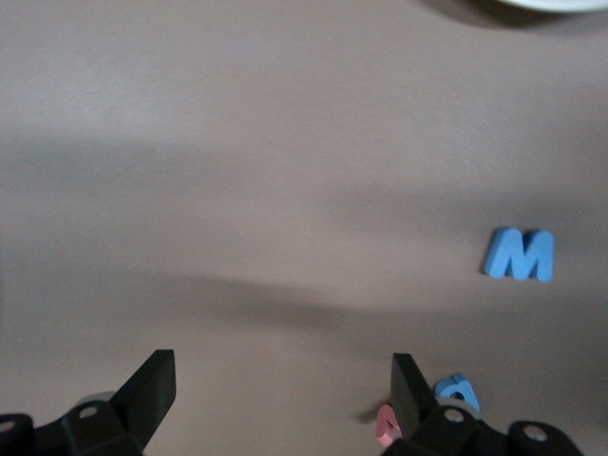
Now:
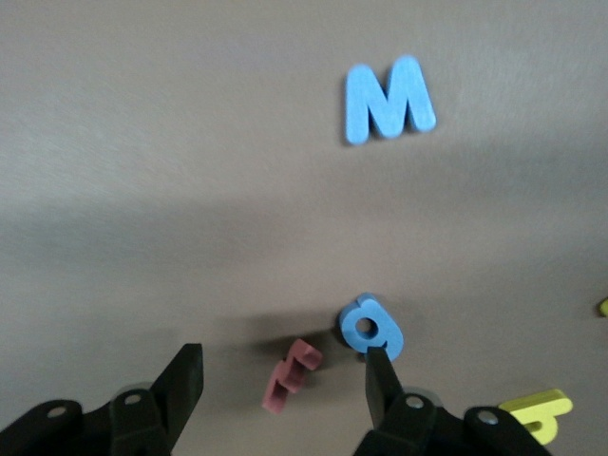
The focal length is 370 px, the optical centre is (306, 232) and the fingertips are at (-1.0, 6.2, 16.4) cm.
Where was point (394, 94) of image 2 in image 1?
[530, 253]
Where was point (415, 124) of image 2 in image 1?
[537, 275]
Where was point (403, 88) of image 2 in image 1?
[537, 251]
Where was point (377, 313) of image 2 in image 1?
[467, 391]
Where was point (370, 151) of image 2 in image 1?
[500, 283]
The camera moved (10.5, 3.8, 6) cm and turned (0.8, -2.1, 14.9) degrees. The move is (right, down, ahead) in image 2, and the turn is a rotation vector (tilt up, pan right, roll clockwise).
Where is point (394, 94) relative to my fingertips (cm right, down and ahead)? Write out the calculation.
In image 1: (530, 253)
Lens distortion: small
Corrected for the turn = (530, 253) rotated by (-0.8, 2.1, -14.9) degrees = (547, 197)
Parallax in x = 547 - 394 = 153 px
Pixels from centre = 547 - 306 = 241 px
Depth = (focal length * move right - pixels from centre * move ahead) / parallax = (370 * 10.5 - 241 * 6) / 153 = (3885 - 1446) / 153 = 2439 / 153 = 15.9 cm
Right of the camera = (x - centre x) * depth / focal length = (394 - 306) * 15.9 / 370 = 3.8 cm
Down from the camera = (y - centre y) * depth / focal length = (94 - 232) * 15.9 / 370 = -5.9 cm
Offset = (right, down, depth) - fingertips = (3.8, -5.9, 15.9) - (-1.0, 6.2, 16.4) = (4.8, -12.1, -0.5) cm
Would closing now pinch that exact spot? no
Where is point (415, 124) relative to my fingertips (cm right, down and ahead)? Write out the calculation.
In image 1: (537, 275)
Lens distortion: small
Corrected for the turn = (537, 275) rotated by (-0.8, 2.1, -14.9) degrees = (560, 217)
Parallax in x = 560 - 415 = 145 px
Pixels from centre = 560 - 306 = 254 px
Depth = (focal length * move right - pixels from centre * move ahead) / parallax = (370 * 10.5 - 254 * 6) / 145 = (3885 - 1524) / 145 = 2361 / 145 = 16.3 cm
Right of the camera = (x - centre x) * depth / focal length = (415 - 306) * 16.3 / 370 = 4.8 cm
Down from the camera = (y - centre y) * depth / focal length = (124 - 232) * 16.3 / 370 = -4.8 cm
Offset = (right, down, depth) - fingertips = (4.8, -4.8, 16.3) - (-1.0, 6.2, 16.4) = (5.8, -11.0, -0.1) cm
Would closing now pinch that exact spot? no
